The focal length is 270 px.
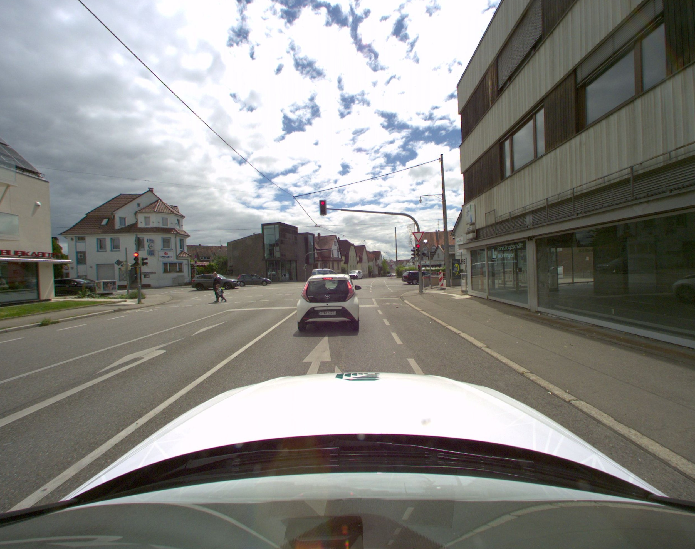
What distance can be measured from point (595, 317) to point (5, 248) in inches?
1014

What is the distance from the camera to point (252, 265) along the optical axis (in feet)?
154

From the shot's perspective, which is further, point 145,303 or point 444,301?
point 145,303

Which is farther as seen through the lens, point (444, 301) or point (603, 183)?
point (444, 301)

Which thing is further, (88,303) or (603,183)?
(88,303)

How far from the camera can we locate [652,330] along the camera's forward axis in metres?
4.95

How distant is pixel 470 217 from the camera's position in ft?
39.4

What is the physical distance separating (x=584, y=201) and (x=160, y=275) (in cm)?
4415

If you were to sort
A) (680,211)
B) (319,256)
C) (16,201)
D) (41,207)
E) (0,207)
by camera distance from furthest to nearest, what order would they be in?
(319,256) > (41,207) > (16,201) > (0,207) > (680,211)

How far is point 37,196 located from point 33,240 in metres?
2.62

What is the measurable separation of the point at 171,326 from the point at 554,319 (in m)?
11.3

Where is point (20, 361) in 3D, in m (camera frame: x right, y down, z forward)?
(-6.50, 1.71, 5.56)

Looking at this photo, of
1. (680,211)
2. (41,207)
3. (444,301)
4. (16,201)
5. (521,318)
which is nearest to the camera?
(680,211)

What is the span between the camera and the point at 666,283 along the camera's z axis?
349 inches

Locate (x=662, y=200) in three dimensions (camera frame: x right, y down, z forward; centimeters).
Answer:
(518, -120, 429)

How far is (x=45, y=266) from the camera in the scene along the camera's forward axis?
16901mm

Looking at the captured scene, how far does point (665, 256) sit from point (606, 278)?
1.92 meters

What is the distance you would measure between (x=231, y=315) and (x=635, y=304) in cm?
1332

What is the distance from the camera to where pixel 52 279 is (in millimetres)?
17324

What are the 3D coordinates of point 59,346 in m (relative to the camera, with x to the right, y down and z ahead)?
(-7.03, 1.73, 6.79)

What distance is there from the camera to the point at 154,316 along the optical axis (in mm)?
11654

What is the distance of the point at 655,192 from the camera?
14.8 ft

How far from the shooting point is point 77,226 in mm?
36840
